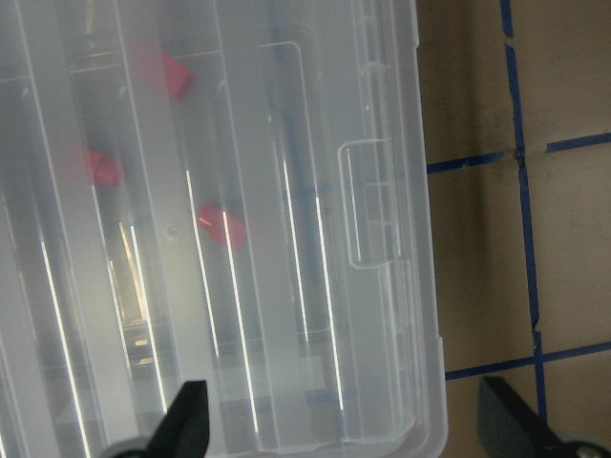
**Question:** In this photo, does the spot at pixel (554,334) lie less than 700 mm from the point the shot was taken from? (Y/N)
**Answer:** Y

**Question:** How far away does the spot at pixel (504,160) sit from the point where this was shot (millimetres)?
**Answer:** 474

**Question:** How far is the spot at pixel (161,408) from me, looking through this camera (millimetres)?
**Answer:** 363

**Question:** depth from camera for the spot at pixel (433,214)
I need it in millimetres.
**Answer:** 482

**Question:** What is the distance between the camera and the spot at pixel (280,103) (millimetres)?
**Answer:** 332

